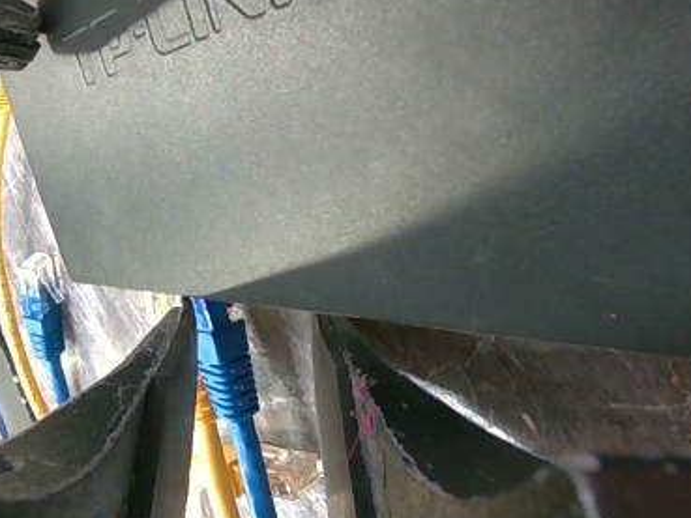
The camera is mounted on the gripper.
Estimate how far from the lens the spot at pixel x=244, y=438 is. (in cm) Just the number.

16.3

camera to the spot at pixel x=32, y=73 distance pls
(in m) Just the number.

0.154

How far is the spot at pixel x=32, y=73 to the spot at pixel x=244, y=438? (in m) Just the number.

0.094

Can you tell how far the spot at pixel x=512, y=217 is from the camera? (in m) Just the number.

0.081

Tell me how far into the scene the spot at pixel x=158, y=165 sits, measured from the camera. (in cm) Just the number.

13.0

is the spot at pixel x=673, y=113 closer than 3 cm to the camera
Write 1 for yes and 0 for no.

0

